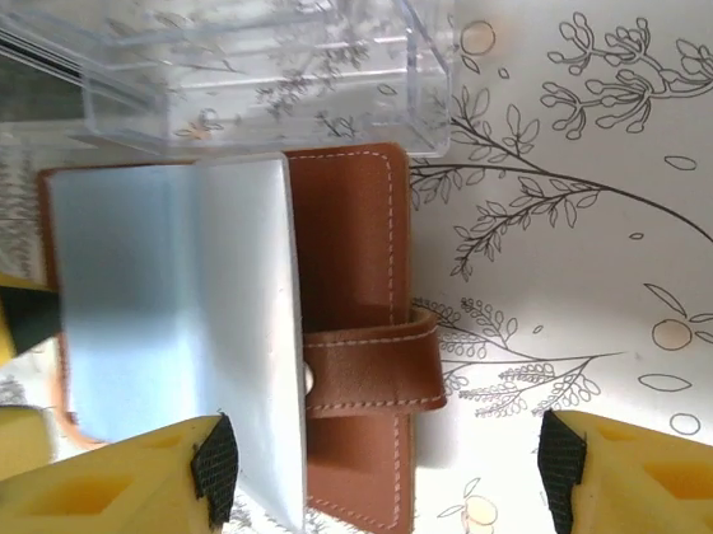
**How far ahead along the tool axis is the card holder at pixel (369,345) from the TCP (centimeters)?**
2.6 cm

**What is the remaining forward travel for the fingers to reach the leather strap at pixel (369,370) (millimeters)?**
24 mm

